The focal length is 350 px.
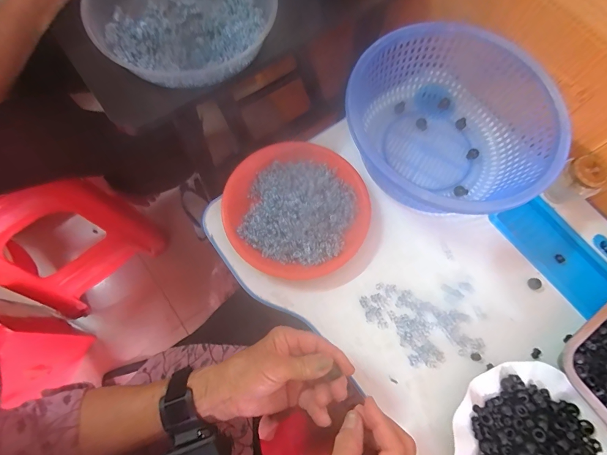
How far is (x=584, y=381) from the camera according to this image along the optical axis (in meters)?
0.401

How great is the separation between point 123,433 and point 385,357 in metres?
0.298

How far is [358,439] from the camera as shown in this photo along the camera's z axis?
1.005 feet

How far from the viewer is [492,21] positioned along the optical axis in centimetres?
49.4

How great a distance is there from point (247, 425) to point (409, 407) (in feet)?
0.675

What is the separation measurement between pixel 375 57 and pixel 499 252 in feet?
1.048

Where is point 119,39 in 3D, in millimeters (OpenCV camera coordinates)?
(-229, -234, 435)

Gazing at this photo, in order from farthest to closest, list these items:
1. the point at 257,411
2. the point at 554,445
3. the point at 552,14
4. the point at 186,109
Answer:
the point at 186,109
the point at 552,14
the point at 554,445
the point at 257,411

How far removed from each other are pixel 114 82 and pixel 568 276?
0.708 m

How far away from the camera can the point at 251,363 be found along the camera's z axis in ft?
1.125

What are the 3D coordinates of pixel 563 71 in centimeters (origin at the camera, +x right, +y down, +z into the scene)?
(33.9, -20.4, 45.4)

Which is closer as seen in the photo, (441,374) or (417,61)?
(441,374)

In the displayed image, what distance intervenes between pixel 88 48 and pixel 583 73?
62.9cm

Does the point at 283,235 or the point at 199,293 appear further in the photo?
the point at 199,293

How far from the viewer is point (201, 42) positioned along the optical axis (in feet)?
1.410

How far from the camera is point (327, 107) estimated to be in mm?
719

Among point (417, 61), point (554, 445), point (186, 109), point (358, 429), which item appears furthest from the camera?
point (186, 109)

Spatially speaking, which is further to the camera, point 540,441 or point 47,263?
point 47,263

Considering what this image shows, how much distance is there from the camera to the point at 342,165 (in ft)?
1.629

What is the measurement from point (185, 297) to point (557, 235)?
3.141 ft

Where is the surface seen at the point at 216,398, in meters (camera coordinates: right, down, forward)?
(-0.086, 0.170, 0.346)

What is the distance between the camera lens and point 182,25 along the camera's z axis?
17.85 inches

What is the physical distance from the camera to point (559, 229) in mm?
514
